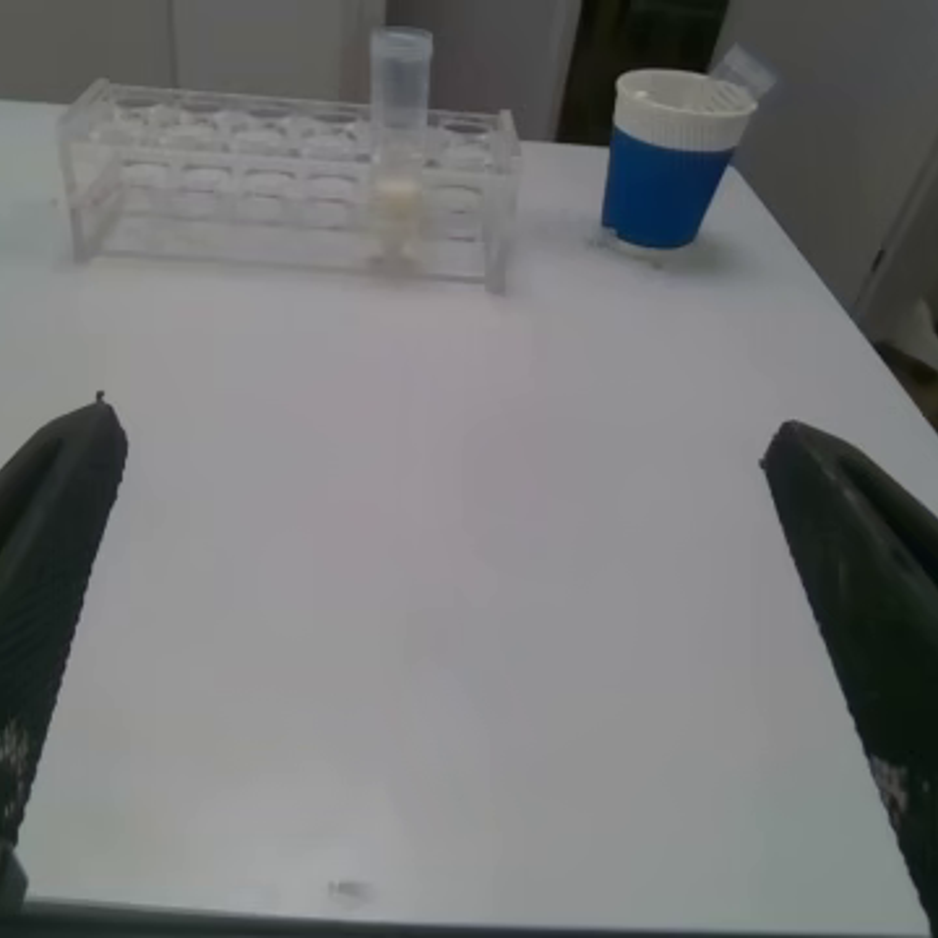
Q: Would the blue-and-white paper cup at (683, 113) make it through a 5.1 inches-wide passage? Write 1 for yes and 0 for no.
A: 1
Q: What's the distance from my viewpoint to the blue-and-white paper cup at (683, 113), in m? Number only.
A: 0.448
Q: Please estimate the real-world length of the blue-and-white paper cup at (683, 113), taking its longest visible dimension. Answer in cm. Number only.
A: 10.1
